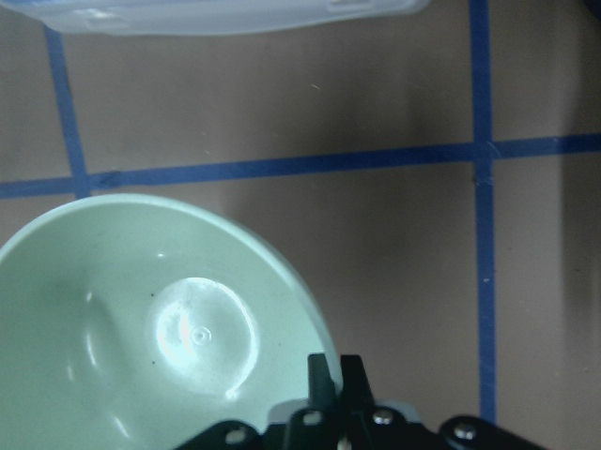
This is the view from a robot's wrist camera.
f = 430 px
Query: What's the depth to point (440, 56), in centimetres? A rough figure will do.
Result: 23
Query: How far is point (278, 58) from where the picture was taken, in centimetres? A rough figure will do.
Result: 24
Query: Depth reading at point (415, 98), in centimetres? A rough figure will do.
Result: 24
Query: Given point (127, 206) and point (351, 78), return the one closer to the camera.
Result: point (127, 206)
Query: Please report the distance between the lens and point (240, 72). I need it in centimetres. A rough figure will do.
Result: 24
